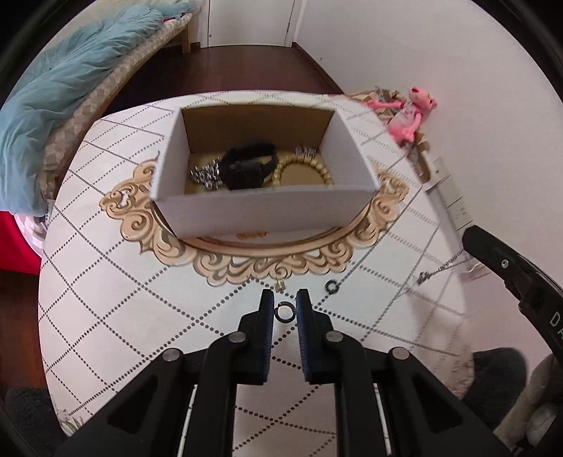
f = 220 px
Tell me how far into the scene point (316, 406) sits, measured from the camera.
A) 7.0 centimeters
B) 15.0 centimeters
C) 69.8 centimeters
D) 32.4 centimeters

B

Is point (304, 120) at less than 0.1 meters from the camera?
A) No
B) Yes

A

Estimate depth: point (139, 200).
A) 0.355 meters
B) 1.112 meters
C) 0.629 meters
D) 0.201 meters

D

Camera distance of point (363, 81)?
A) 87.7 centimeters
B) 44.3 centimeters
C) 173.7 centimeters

A

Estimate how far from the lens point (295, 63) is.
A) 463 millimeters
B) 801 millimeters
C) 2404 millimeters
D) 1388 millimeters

D

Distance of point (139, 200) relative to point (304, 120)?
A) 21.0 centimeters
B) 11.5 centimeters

A

